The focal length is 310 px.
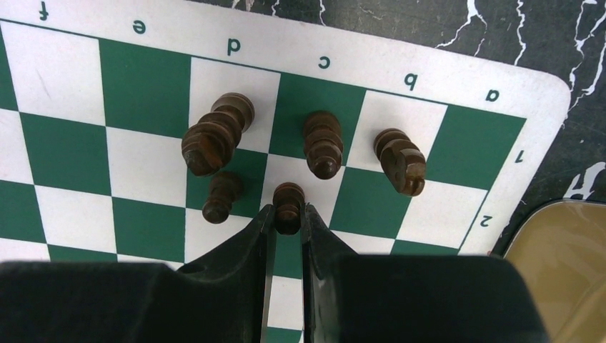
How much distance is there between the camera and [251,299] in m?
0.075

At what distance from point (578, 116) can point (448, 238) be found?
0.265 feet

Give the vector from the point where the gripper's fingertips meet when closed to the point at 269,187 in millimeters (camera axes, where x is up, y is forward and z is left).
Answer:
(11, 3, 9)

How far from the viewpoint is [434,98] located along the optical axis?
5.26 inches

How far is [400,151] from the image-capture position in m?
0.117

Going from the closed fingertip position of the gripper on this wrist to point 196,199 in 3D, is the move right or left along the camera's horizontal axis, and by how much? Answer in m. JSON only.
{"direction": "left", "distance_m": 0.046}

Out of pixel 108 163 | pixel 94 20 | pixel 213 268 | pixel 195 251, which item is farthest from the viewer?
pixel 195 251

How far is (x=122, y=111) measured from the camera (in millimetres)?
135

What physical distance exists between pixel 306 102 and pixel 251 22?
0.038 metres

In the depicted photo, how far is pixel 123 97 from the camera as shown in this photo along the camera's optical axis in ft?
0.434

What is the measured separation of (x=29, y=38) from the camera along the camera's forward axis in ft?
0.400

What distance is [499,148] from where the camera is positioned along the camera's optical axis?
0.144 metres

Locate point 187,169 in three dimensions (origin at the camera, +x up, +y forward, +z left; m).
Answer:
(0.002, 0.147, 0.055)

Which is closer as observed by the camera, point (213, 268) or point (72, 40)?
point (213, 268)

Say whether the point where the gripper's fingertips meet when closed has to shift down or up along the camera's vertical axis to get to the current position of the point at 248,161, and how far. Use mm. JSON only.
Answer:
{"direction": "up", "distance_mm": 24}

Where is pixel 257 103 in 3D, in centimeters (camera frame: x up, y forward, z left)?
(3.1, 13.4, 2.0)

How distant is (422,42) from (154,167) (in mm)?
131

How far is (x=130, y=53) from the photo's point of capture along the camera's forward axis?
0.125m

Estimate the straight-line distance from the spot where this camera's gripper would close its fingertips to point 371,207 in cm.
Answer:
4.3

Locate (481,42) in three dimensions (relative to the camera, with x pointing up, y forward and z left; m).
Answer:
(0.054, 0.125, -0.072)

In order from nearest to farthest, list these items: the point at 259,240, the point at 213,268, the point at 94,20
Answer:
the point at 213,268 → the point at 259,240 → the point at 94,20

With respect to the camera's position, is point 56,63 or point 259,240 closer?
point 259,240

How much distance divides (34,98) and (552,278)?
0.244 metres

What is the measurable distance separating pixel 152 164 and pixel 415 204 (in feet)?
0.427

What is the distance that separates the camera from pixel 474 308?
0.101ft

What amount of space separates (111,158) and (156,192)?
2.5 centimetres

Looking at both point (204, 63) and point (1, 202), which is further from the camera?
point (1, 202)
